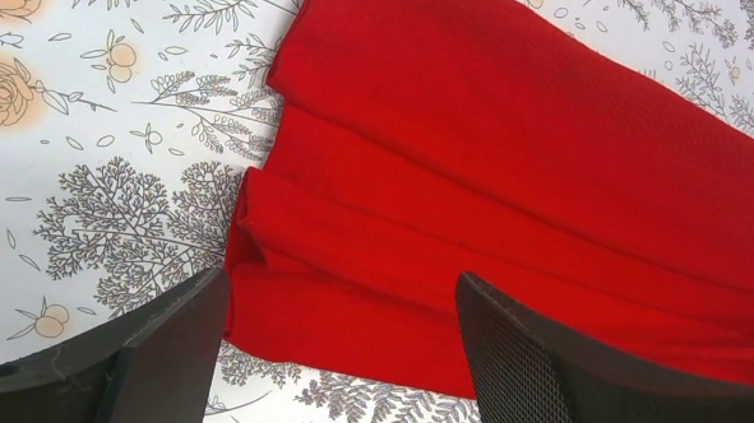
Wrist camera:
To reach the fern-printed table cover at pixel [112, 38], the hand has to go left.
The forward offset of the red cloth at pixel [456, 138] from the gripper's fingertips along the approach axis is 12.0 centimetres.
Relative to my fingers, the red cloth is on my right.
